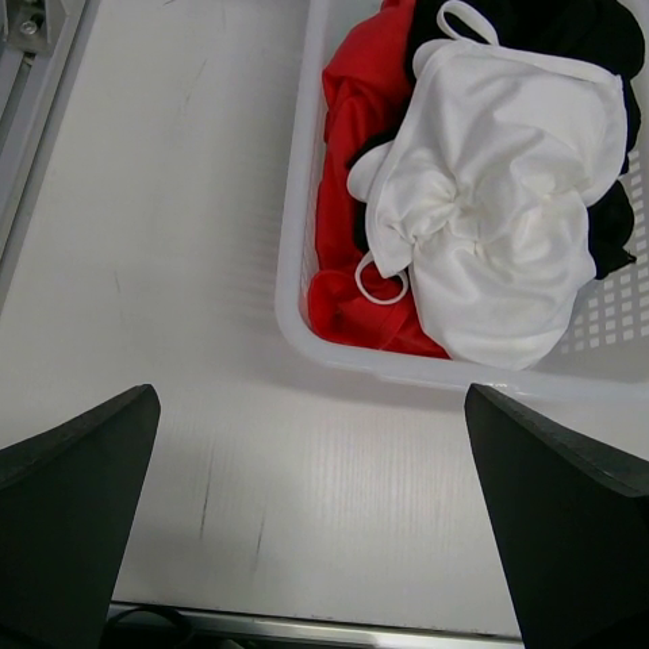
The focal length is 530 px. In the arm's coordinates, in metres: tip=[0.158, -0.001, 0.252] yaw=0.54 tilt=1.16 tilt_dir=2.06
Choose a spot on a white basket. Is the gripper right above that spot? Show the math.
White basket: at (476, 373)
Going straight down, the gripper lands at: (278, 445)
Error right in the image: about 0.113 m
Error up in the image: about 0.037 m
Image right, in the arm's axes = (cos(yaw), sin(yaw)) = (cos(0.54), sin(0.54)) = (0.858, 0.514)
Image up, in the arm's axes = (-sin(yaw), cos(yaw)) = (-0.514, 0.858)
Move = error right * image right + error up * image up = 0.113 * (0.858, 0.514) + 0.037 * (-0.514, 0.858) = (0.078, 0.090) m
Goal = tip + move = (0.158, -0.001) + (0.078, 0.090) = (0.236, 0.089) m
Length of the move = sqrt(0.078^2 + 0.090^2) = 0.119 m
Lined up (within 0.02 m)? 0.119 >= 0.02, so no
